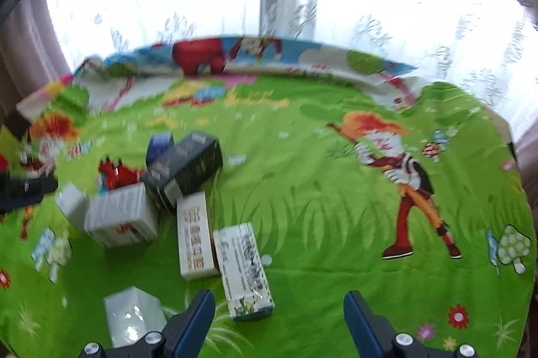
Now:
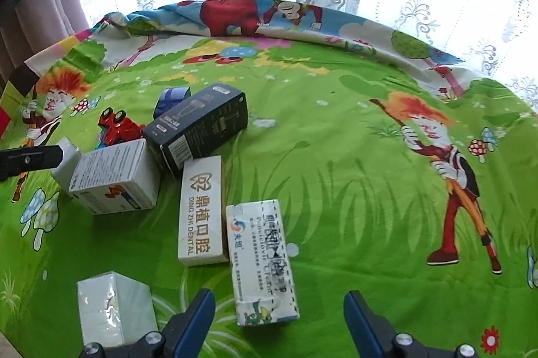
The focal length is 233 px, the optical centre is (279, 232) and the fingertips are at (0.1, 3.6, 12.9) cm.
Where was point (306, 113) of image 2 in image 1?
[270, 146]
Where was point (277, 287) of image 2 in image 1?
[255, 286]
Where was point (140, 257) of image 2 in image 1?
[149, 278]
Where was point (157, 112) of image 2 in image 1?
[148, 159]
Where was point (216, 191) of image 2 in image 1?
[204, 220]
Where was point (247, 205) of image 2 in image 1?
[229, 229]
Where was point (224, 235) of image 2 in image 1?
[214, 253]
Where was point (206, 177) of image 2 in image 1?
[195, 211]
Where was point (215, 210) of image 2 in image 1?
[205, 235]
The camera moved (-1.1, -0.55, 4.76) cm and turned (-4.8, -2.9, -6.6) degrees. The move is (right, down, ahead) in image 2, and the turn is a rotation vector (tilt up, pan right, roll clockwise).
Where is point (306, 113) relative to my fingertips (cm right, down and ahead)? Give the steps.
Match in image 1: (270, 146)
Lens distortion: too large to triangulate
Depth by eye: about 21.3 cm
Right of the camera: about 2.7 cm
Down from the camera: about -12.1 cm
Offset = (right, down, depth) - fingertips = (2.7, -12.1, 21.3) - (0.1, 3.6, 12.9) = (2.6, -15.7, 8.4) cm
If I closed now, would that point be between the fingertips? no
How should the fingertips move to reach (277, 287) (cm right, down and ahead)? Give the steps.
Match in image 1: (255, 286)
Lens distortion: small
With the camera's turn undone = (255, 286) rotated by (4.8, 2.9, 6.6) degrees = (262, 263)
Shift in y = 263 - 287 = -24 px
Pixels from centre = 263 - 232 = 31 px
Depth = (focal length * move down - pixels from centre * move ahead) / shift = (233 * (-0.55) - 31 * 4.76) / (-24) = (-128.15 - 147.56) / (-24) = -275.71 / (-24) = 11.5 cm
Right of the camera = (x - centre x) * depth / focal length = (277 - 279) * 11.5 / 233 = -0.1 cm
Down from the camera = (y - centre y) * depth / focal length = (287 - 232) * 11.5 / 233 = 2.7 cm
Offset = (right, down, depth) - fingertips = (-0.1, 2.7, 11.5) - (0.1, 3.6, 12.9) = (-0.2, -0.9, -1.4) cm
If I closed now, would that point be between the fingertips? maybe
